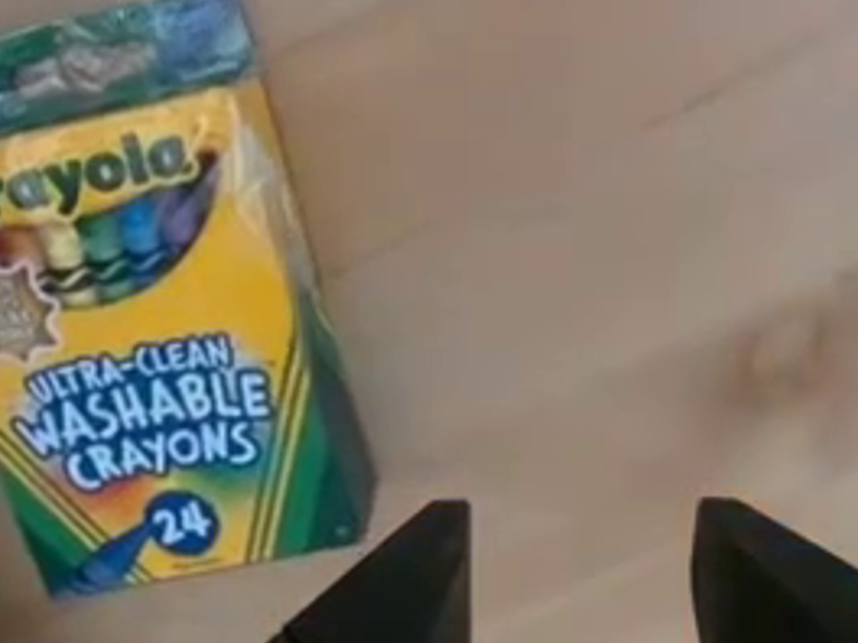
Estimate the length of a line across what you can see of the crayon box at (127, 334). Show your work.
Real size ≈ 11.6 cm
Edges: (44, 25), (193, 574)
Size in the image = sqrt((193 - 44)^2 + (574 - 25)^2) = 569 px
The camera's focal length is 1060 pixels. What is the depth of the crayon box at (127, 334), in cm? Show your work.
Distance = focal length * real size / size in the image = 1060 * 11.6 / 569 = 21.6 cm
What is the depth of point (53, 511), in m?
0.214
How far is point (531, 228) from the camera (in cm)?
22.6
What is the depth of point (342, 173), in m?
0.222
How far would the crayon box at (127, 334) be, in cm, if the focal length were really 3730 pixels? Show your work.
Distance = focal length * real size / size in the image = 3730 * 11.6 / 569 = 76.0 cm
